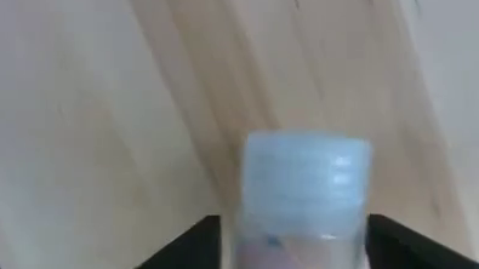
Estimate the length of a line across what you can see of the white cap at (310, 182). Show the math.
Real span ≈ 3.4 cm
Endpoints: (241, 180), (367, 185)
Apparent span = √((367 − 241)² + (185 − 180)²) = 126 px
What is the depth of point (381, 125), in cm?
11.6
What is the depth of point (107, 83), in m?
0.112
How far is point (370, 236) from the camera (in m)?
0.106
